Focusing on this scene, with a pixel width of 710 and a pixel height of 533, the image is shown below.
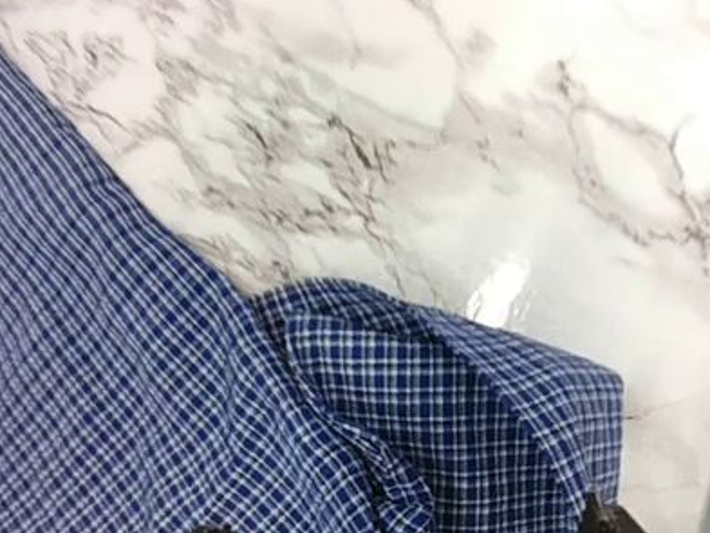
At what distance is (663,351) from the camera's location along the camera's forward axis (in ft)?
0.658

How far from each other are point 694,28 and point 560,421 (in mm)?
173

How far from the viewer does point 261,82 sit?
244mm

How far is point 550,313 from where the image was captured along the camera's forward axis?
0.688 ft

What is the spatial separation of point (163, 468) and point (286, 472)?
0.159ft

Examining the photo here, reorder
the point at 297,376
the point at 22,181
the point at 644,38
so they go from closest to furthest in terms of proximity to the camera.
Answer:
the point at 297,376 < the point at 644,38 < the point at 22,181

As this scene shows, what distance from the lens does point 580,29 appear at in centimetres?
22.7

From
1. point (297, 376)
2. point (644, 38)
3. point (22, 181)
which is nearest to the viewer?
point (297, 376)

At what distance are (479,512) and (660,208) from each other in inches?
4.93

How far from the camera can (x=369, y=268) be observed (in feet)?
0.732

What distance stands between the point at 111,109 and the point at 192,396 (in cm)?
13.2

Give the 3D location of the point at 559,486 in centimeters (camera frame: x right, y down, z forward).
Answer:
(6.0, 6.6, 17.2)

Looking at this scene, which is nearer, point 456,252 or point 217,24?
point 456,252

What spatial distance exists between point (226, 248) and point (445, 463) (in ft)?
0.369

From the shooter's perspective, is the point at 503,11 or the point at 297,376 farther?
the point at 503,11

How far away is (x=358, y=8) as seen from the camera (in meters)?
0.243

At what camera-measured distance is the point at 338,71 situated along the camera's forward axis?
0.786ft

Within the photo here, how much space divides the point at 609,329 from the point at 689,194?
6.1cm

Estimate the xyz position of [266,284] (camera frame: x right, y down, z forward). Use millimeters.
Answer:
(-33, 7, 229)

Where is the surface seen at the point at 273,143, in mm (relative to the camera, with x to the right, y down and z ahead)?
(-32, -48, 238)

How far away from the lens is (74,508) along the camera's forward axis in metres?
0.213

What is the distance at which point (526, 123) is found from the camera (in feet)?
0.733

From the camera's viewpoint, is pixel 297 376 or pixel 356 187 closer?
pixel 297 376
